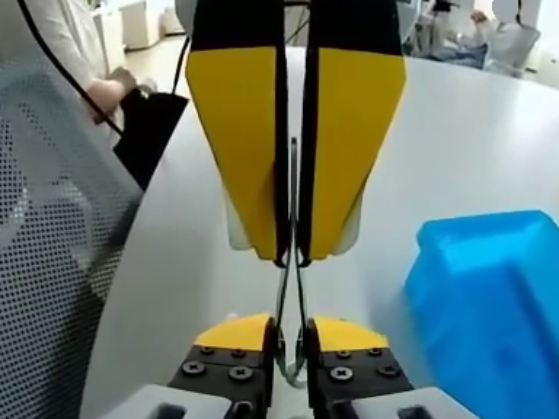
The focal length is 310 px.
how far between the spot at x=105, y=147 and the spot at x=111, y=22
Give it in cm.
330.6 centimetres

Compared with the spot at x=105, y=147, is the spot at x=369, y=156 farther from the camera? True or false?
False

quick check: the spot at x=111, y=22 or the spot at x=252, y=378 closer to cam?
The spot at x=252, y=378

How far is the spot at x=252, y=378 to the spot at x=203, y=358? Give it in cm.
1.6 centimetres

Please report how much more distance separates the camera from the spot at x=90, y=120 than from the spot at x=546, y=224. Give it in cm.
4.8 centimetres

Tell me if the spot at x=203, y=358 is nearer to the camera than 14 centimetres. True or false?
True

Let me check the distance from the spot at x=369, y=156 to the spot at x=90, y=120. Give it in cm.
23.6 centimetres

